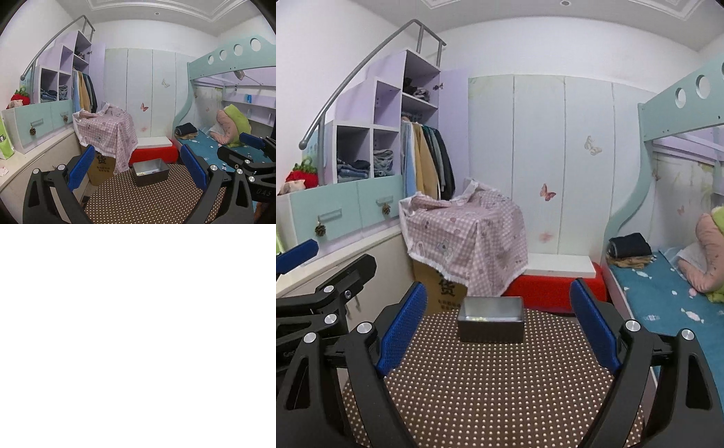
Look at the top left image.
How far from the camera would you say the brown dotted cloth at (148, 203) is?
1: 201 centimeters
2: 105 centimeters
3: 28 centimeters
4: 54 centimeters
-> 3
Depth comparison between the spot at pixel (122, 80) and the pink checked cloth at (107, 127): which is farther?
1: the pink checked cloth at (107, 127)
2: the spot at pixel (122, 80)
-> 2
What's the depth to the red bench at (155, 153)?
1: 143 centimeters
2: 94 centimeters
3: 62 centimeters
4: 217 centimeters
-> 1
